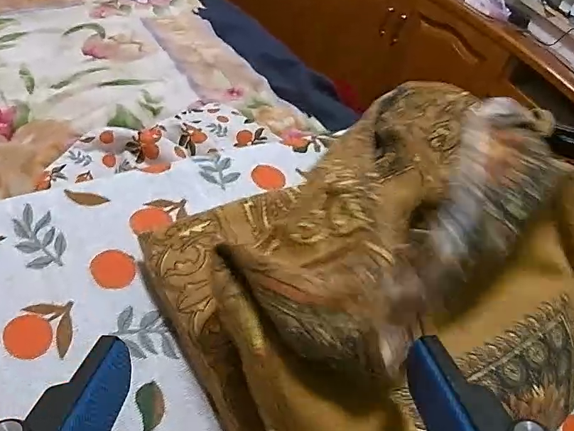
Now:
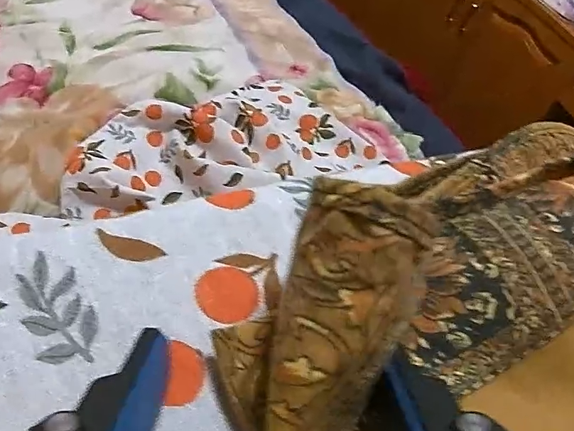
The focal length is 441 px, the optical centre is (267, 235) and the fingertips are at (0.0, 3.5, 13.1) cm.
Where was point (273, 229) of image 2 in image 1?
[183, 184]
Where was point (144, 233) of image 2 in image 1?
[96, 189]
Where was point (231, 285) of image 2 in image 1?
[153, 218]
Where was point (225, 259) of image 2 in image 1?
[150, 203]
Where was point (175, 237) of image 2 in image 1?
[117, 191]
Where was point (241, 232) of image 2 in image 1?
[162, 187]
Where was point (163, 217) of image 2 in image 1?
[109, 181]
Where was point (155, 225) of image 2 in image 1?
[103, 185]
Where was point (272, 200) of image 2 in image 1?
[184, 167]
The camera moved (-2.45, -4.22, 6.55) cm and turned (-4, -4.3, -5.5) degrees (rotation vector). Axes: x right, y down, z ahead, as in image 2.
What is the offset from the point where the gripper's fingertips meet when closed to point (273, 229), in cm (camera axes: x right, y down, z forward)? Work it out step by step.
In image 1: (183, 184)
Lens distortion: small
Corrected for the turn = (183, 184) rotated by (4, 4.3, 5.5) degrees = (223, 147)
Parallax in y = 147 − 229 = -82 px
Pixels from centre = 147 − 235 = -88 px
Depth = (focal length × move down − pixels from centre × move ahead) ÷ parallax = (441 × (-4.22) − (-88) × 6.55) ÷ (-82) = (-1861.02 − (-576.4)) ÷ (-82) = -1284.62 ÷ (-82) = 15.7 cm
Right of the camera = (x − centre x) × depth ÷ focal length = (273 − 267) × 15.7 ÷ 441 = 0.2 cm
Down from the camera = (y − centre y) × depth ÷ focal length = (229 − 235) × 15.7 ÷ 441 = -0.2 cm
Offset = (right, down, depth) − fingertips = (0.2, -0.2, 15.7) − (0.0, 3.5, 13.1) = (0.2, -3.7, 2.6) cm
Between the fingers? no
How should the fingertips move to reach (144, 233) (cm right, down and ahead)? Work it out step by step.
In image 1: (96, 189)
Lens distortion: small
Corrected for the turn = (96, 189) rotated by (4, 4.3, 5.5) degrees = (138, 145)
Parallax in y = 145 − 233 = -88 px
Pixels from centre = 145 − 235 = -90 px
Depth = (focal length × move down − pixels from centre × move ahead) ÷ parallax = (441 × (-4.22) − (-90) × 6.55) ÷ (-88) = (-1861.02 − (-589.5)) ÷ (-88) = -1271.52 ÷ (-88) = 14.4 cm
Right of the camera = (x − centre x) × depth ÷ focal length = (144 − 267) × 14.4 ÷ 441 = -4.0 cm
Down from the camera = (y − centre y) × depth ÷ focal length = (233 − 235) × 14.4 ÷ 441 = -0.1 cm
Offset = (right, down, depth) − fingertips = (-4.0, -0.1, 14.4) − (0.0, 3.5, 13.1) = (-4.0, -3.6, 1.3) cm
Between the fingers? no
